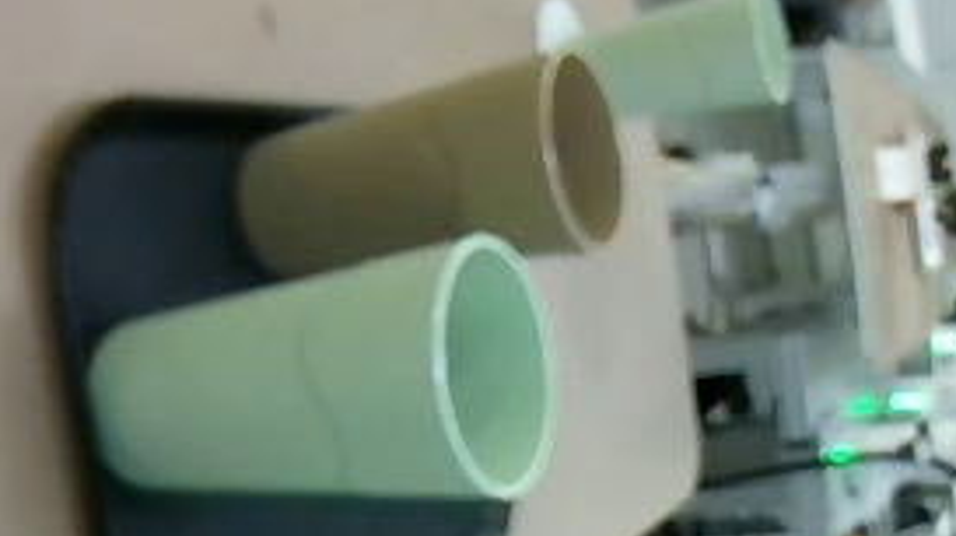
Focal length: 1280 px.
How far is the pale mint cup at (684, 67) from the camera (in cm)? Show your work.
True span ≈ 7.3 cm
Opposite edges: (672, 6), (693, 109)
Apparent span = √((693 − 672)² + (109 − 6)²) = 105 px
Depth = focal length × true span / apparent span = 1280 × 7.3 / 105 = 89.0 cm
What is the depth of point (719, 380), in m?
2.71
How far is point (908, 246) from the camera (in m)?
2.42
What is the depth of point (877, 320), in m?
2.09
